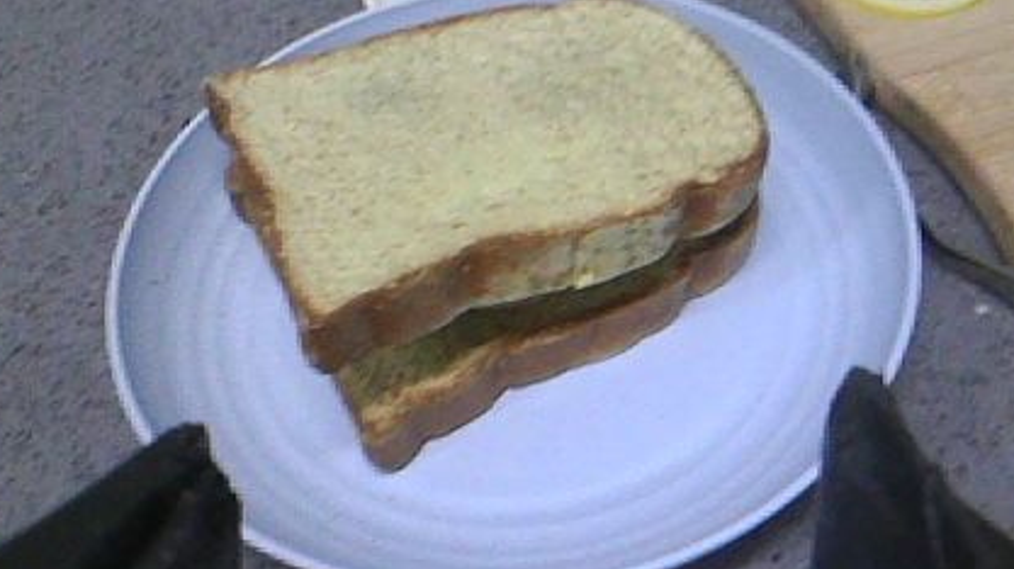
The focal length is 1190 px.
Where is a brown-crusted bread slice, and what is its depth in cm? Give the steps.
Location: (436, 171)
Edges: (256, 229), (737, 71)
Apparent size = √((737 - 256)² + (229 - 71)²) = 506 px
Real size ≈ 14.1 cm
Depth = focal length · real size / apparent size = 1190 · 14.1 / 506 = 33.2 cm
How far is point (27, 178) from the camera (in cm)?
41.3
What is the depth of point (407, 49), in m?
0.348
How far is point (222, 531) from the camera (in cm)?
10.6
